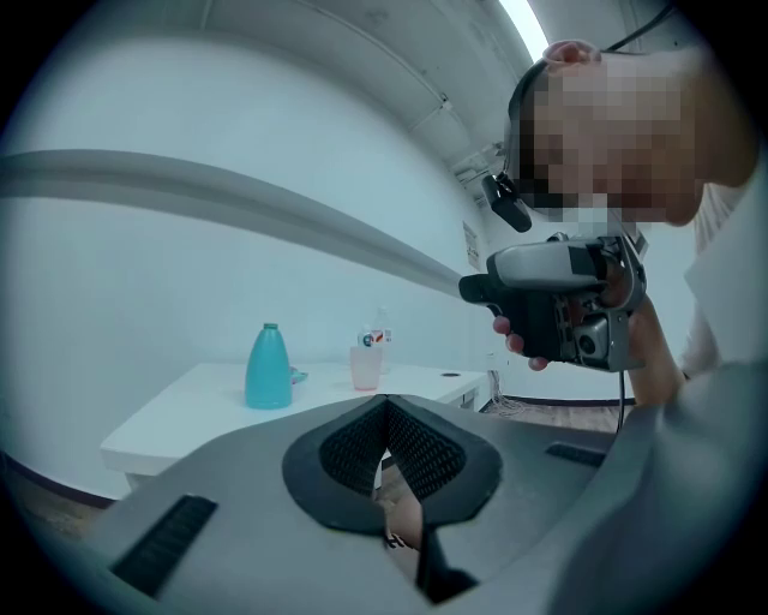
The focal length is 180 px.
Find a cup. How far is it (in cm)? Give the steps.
Location: (364, 357)
Endpoints: (351, 368), (381, 368)
Apparent span = 381 − 351 = 30 px
True span ≈ 7.0 cm
Distance = focal length × true span / apparent span = 180 × 7.0 / 30 = 42.0 cm
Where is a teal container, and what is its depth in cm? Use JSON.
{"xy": [268, 375], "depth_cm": 25.4}
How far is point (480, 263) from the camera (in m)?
2.213
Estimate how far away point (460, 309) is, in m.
1.874
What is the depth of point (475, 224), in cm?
234.7
